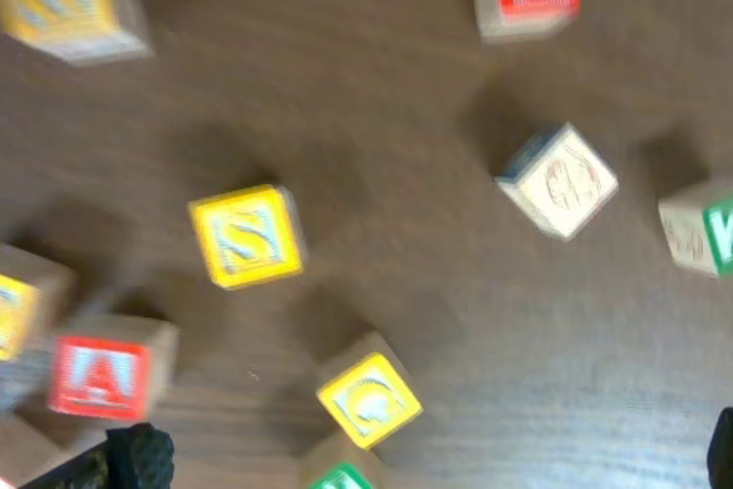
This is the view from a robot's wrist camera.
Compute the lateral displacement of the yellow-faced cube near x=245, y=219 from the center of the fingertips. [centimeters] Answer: left: 6.4
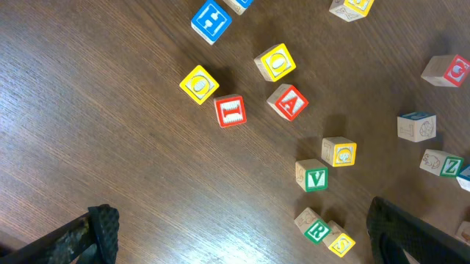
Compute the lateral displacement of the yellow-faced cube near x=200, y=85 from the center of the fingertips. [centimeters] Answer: left: 3.6
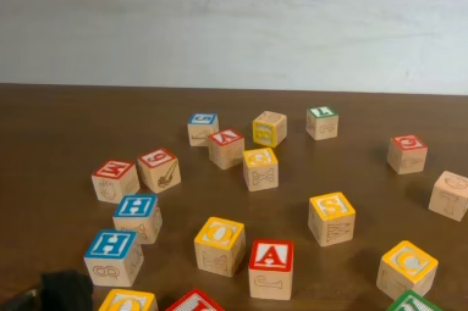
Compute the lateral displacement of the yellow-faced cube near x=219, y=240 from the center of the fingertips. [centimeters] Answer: left: 5.0
